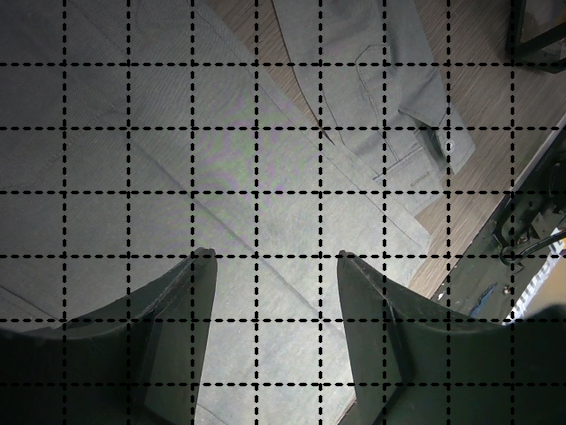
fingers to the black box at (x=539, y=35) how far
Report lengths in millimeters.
331 millimetres.
